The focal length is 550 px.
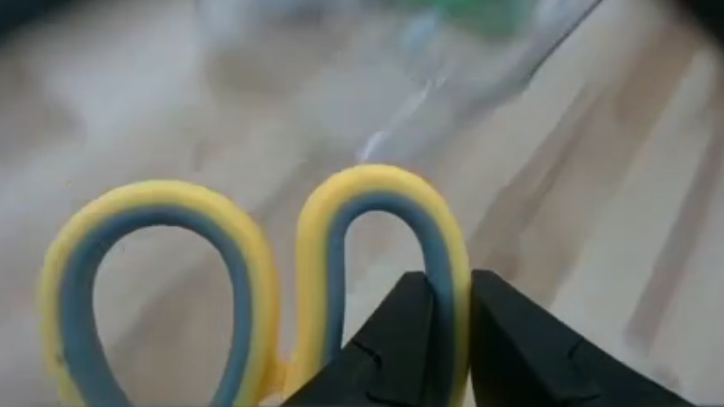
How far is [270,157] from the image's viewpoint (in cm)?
26.7

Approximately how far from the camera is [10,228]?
0.727ft

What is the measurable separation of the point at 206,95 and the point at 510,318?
0.222 meters

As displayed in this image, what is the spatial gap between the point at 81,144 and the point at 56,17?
0.214ft

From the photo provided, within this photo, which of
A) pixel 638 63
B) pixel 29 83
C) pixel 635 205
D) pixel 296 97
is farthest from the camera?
pixel 638 63

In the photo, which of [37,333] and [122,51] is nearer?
[37,333]

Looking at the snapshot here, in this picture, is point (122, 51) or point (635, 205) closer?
point (122, 51)

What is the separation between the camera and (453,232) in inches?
3.79

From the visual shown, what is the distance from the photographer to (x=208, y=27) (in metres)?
0.281

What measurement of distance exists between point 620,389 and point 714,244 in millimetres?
347

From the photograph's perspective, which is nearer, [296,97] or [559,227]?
[296,97]

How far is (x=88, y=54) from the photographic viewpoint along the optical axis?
257 millimetres

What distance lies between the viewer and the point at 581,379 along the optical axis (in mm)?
62

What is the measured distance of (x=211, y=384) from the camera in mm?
223

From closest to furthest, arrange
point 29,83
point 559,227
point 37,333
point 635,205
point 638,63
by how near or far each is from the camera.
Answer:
1. point 37,333
2. point 29,83
3. point 559,227
4. point 635,205
5. point 638,63

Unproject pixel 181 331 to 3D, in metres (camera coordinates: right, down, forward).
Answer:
(-0.073, 0.052, 0.227)

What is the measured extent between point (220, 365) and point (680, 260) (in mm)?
277

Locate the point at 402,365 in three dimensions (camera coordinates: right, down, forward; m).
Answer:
(0.005, 0.020, 0.067)

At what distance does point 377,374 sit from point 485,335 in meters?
0.026

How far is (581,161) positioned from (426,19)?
0.130 meters

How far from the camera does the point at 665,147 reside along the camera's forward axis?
0.360 m

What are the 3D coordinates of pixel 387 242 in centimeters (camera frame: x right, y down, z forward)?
(1.3, 1.9, 27.0)

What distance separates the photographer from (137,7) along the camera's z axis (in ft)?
0.896
